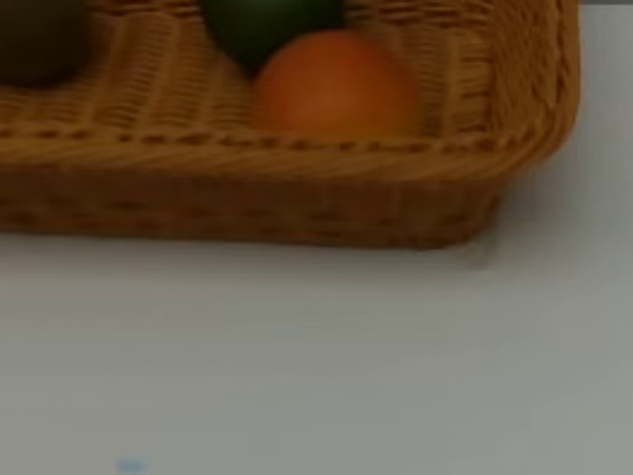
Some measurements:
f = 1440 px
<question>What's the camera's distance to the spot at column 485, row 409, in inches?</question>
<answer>19.5</answer>
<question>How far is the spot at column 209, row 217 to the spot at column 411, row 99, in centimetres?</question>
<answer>8.7</answer>
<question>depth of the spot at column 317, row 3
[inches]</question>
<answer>23.2</answer>
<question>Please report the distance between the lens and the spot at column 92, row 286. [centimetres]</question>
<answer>55.7</answer>
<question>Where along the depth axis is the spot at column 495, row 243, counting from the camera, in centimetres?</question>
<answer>56.0</answer>
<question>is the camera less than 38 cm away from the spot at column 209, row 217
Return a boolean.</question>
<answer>false</answer>
